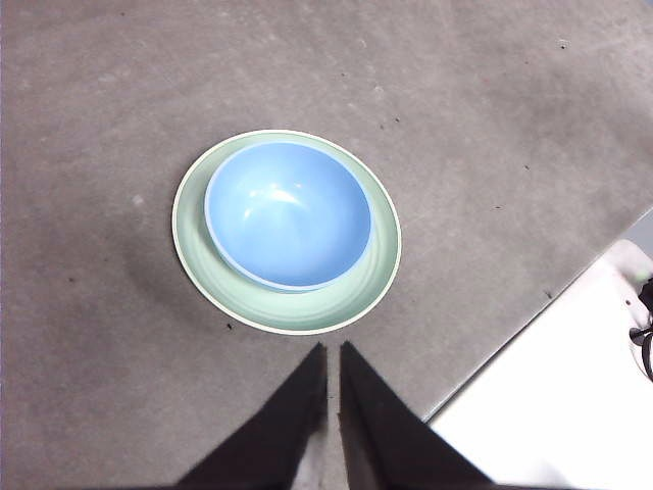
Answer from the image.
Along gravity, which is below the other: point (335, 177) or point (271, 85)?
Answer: point (271, 85)
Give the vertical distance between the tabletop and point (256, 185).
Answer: 1.6 centimeters
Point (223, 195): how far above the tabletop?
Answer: 3.1 centimeters
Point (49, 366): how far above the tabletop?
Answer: 0.0 centimeters
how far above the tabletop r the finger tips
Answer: 25.6 centimeters
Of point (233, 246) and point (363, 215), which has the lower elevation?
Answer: point (233, 246)
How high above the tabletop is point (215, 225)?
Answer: 3.2 centimeters
